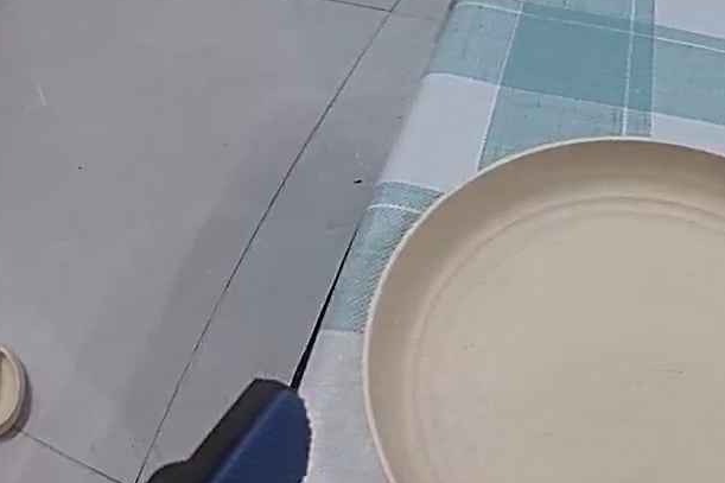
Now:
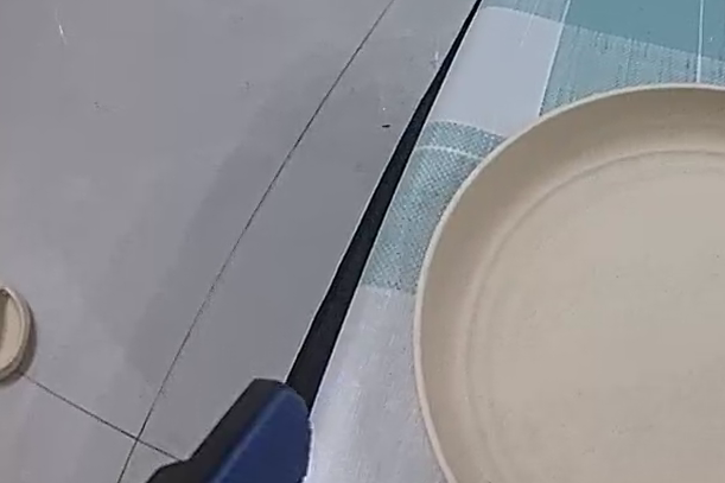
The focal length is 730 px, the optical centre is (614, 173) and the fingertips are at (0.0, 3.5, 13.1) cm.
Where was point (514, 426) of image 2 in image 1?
[455, 444]
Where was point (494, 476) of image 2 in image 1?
out of view
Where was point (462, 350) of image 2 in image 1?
[407, 381]
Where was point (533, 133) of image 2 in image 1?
[467, 188]
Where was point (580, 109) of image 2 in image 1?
[510, 165]
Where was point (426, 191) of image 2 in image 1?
[375, 245]
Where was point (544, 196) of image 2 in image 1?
[479, 244]
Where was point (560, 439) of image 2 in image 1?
[498, 454]
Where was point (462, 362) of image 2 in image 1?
[408, 391]
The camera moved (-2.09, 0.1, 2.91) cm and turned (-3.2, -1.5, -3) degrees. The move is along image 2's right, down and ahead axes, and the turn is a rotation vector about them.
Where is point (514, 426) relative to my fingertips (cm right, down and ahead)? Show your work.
Match in image 1: (455, 444)
Lens distortion: too large to triangulate
Depth ≈ 19.3 cm
Right of the camera ≈ -2.8 cm
Down from the camera ≈ 7.0 cm
Offset = (right, down, depth) − fingertips = (-2.8, 7.0, 19.3) − (0.0, 3.5, 13.1) = (-2.8, 3.5, 6.2) cm
Would the fingertips close on that exact spot? no
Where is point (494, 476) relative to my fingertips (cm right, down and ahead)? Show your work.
Match in image 1: out of view, so can't triangulate
Depth ≈ 17.9 cm
Right of the camera ≈ -3.2 cm
Down from the camera ≈ 8.0 cm
Offset = (right, down, depth) − fingertips = (-3.2, 8.0, 17.9) − (0.0, 3.5, 13.1) = (-3.2, 4.5, 4.8) cm
Would the fingertips close on that exact spot? no
